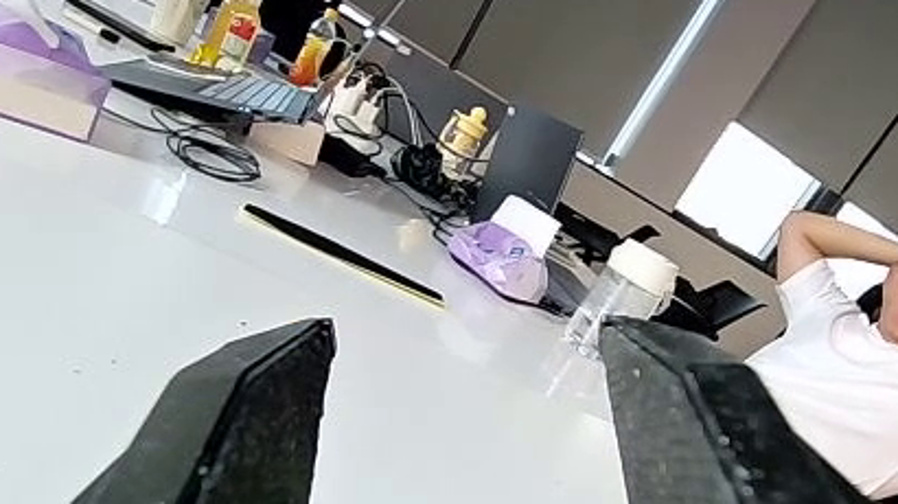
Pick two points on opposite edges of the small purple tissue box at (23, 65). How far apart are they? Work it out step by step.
Real size ≈ 7.0 cm
Edge pixels: (6, 118), (35, 30)
Size in the image = √((35 − 6)² + (118 − 30)²) = 93 px
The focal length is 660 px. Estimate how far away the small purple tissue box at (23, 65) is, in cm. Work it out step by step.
Depth = focal length × real size / size in the image = 660 × 7.0 / 93 = 49.7 cm
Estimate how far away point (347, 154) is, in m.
1.011
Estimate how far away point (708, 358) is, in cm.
7.7
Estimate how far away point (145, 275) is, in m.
0.415
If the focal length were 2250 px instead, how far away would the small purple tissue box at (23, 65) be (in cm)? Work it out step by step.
Depth = focal length × real size / size in the image = 2250 × 7.0 / 93 = 169.4 cm
